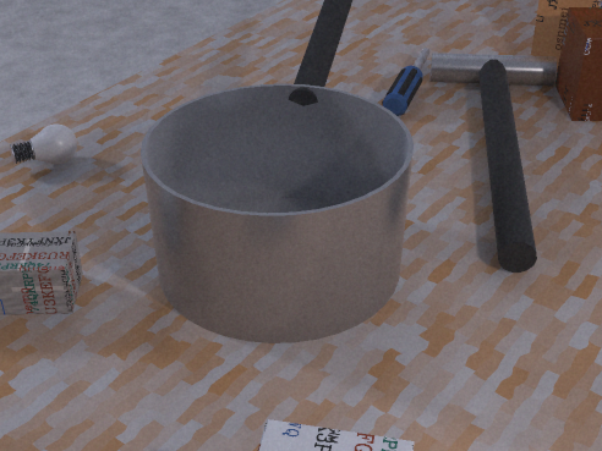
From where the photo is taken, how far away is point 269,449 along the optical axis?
39.2cm

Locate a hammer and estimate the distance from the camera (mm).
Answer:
(502, 141), 713 mm

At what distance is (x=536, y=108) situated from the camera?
816 millimetres

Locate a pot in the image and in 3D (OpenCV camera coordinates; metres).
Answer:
[280,172], at (-0.015, -0.039, 0.674)

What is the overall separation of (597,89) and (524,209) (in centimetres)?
19.8

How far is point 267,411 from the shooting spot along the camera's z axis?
506mm

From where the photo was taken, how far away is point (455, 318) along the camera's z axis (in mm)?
574

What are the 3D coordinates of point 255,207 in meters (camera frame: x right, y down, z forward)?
(-0.034, -0.014, 0.675)

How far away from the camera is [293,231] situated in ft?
1.66

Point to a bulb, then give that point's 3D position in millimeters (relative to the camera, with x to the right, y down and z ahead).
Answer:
[47, 146], at (-203, -64, 716)

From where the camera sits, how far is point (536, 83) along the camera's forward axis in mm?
845

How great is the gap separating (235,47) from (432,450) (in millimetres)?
563

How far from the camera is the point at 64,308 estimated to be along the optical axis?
574 millimetres

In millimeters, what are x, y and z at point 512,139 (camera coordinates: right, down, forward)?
(163, -66, 717)

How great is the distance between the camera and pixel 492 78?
2.650 ft
